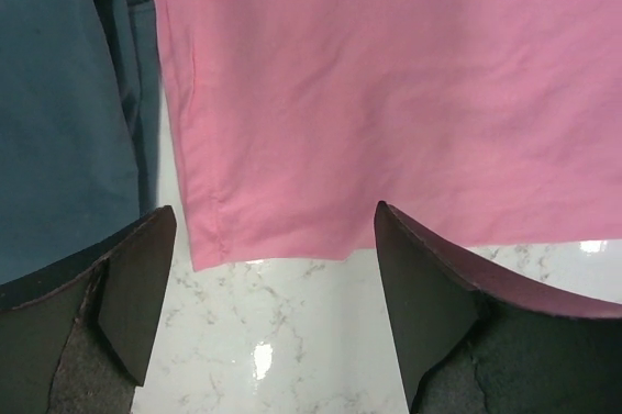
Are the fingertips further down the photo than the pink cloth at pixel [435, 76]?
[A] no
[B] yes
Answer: [B] yes
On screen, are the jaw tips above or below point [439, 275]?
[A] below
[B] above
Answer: [B] above
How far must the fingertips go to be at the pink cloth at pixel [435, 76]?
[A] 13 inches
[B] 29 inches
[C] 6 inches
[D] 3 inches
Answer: [C] 6 inches
